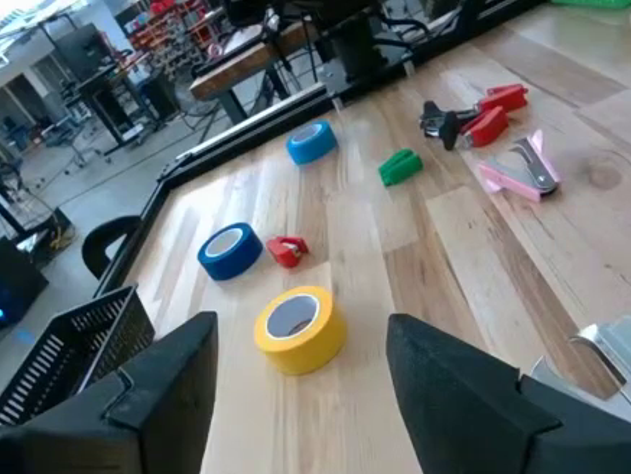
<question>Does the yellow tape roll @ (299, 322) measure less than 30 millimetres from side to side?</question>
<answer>Nope.</answer>
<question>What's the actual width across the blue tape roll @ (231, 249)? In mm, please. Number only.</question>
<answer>58</answer>
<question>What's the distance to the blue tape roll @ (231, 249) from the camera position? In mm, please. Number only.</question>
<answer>448</answer>
